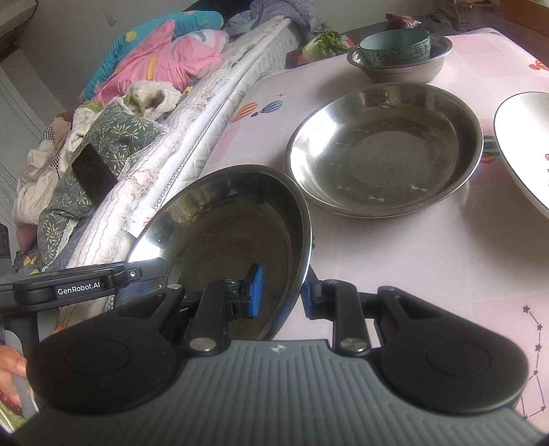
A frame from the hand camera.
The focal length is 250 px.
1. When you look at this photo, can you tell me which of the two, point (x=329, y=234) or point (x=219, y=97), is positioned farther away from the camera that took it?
point (x=219, y=97)
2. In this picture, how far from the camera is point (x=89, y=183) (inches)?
18.4 in
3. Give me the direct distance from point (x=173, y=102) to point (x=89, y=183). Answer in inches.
12.8 in
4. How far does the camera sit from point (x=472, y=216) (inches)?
6.5 in
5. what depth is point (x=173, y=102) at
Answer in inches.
25.1 in
